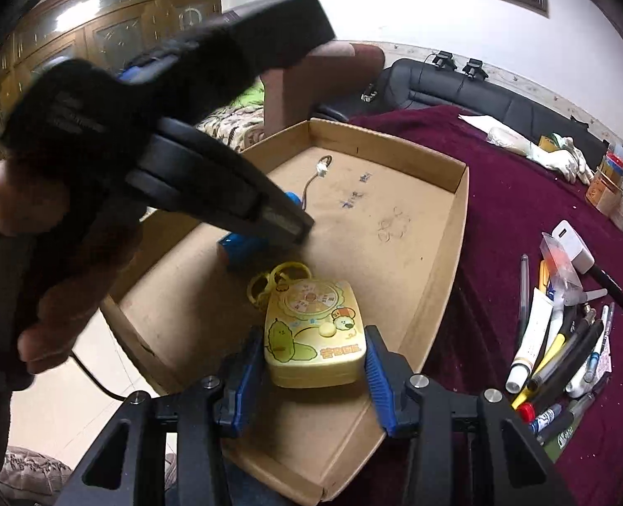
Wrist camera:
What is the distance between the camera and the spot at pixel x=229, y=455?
Roughly 7cm.
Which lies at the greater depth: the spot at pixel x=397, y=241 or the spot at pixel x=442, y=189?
The spot at pixel x=442, y=189.
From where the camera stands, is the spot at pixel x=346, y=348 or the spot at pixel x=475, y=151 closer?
The spot at pixel x=346, y=348.
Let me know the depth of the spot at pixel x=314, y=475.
Roughly 9cm.
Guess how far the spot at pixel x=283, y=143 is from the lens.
Roughly 28cm.
